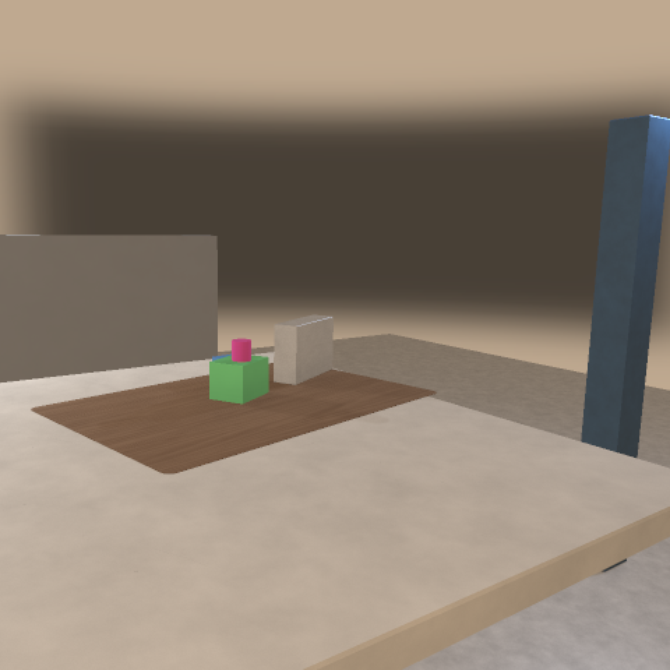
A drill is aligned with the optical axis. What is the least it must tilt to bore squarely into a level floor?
81 deg

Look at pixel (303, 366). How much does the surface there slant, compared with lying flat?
90 deg

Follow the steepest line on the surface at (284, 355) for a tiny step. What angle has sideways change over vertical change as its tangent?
0 deg

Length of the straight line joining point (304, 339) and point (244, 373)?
152 mm

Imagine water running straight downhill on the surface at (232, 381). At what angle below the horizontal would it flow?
90 deg

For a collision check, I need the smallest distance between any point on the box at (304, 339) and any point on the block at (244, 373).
58 mm

